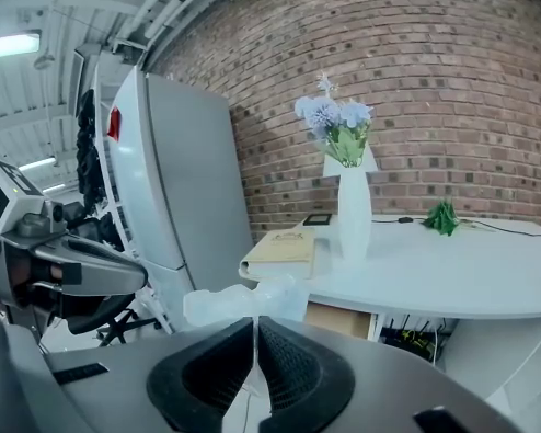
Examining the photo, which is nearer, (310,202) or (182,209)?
(182,209)

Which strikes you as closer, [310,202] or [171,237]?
[171,237]

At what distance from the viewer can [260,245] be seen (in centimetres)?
44.7

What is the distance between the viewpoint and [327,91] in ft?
0.919

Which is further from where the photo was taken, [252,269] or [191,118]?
[191,118]

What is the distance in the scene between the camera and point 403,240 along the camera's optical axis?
42.5 cm

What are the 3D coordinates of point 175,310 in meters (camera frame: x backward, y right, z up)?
(-0.785, -0.551, -0.540)

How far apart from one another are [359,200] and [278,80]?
847mm

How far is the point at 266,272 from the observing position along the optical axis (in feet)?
1.158

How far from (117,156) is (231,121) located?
0.688 meters

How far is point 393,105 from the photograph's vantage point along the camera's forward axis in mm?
579

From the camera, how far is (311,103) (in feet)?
0.924

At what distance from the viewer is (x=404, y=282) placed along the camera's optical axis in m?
0.260

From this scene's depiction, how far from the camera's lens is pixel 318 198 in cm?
86.2

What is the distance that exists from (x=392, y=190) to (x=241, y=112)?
36.50 inches

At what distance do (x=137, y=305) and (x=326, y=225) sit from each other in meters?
1.790

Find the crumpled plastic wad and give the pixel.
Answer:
(240, 305)

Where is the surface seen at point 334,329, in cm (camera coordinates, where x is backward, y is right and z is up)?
(-41.6, 19.8, -33.3)
